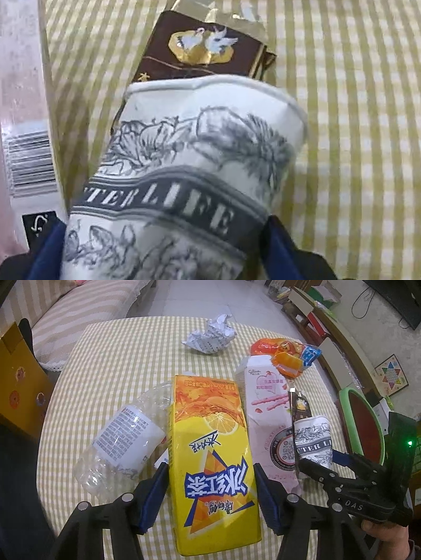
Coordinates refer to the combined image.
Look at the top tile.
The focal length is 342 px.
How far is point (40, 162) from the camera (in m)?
0.130
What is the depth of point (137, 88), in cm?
12.0
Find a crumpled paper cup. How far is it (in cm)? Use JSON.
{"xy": [194, 186], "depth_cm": 9.4}
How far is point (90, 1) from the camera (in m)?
0.215
